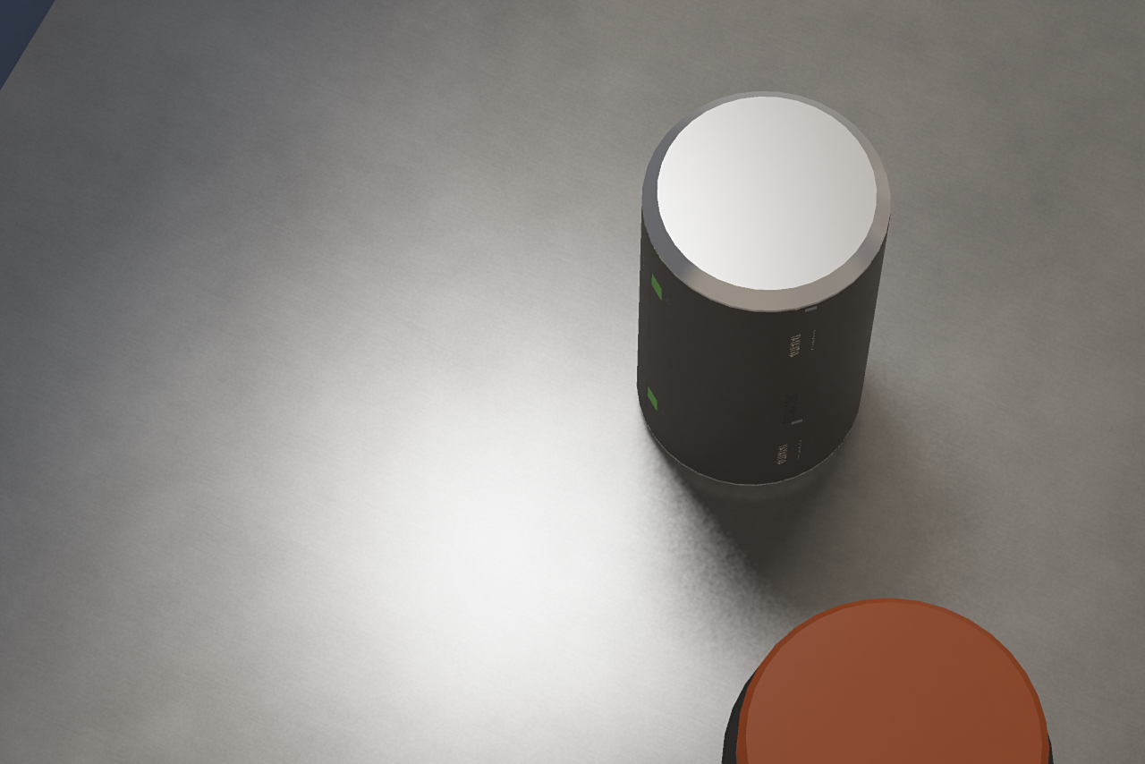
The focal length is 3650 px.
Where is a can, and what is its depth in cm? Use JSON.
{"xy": [759, 284], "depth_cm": 95.2}
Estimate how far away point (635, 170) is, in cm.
110.6
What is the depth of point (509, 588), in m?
1.048
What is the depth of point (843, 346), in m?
0.992
